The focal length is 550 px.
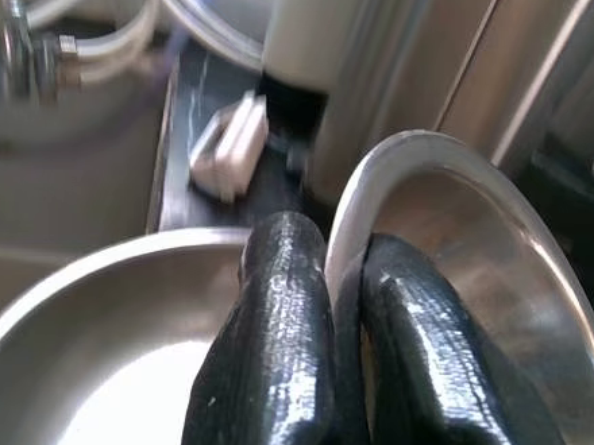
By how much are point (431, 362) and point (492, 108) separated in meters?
0.240

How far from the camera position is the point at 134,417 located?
7.02 inches

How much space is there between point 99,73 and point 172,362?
214mm

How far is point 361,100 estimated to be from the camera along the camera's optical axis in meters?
0.284

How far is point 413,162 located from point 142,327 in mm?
124

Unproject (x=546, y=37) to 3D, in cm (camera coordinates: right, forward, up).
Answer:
(11.3, 25.8, 8.5)

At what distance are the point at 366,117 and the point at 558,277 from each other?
5.47 inches

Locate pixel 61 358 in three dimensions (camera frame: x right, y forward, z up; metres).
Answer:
(-0.081, 0.182, -0.047)

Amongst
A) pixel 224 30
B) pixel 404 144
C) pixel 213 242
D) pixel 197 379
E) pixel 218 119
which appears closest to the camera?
pixel 197 379

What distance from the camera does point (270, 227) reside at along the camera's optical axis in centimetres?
9.2

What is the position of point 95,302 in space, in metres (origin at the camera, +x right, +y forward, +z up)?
(-0.074, 0.195, -0.029)

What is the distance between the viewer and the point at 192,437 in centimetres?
5.7

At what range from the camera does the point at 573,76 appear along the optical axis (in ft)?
0.901

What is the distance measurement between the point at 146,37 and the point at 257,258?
29.9 centimetres

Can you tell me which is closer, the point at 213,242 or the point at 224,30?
the point at 213,242

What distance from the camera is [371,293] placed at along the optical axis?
79 mm

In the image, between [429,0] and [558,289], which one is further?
[429,0]

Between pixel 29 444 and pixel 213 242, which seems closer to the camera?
pixel 29 444

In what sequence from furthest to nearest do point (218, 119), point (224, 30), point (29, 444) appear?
1. point (224, 30)
2. point (218, 119)
3. point (29, 444)

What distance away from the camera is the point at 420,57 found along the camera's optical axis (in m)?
0.264

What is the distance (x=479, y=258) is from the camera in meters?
0.174

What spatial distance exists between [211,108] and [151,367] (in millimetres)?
230

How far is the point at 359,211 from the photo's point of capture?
0.331 feet
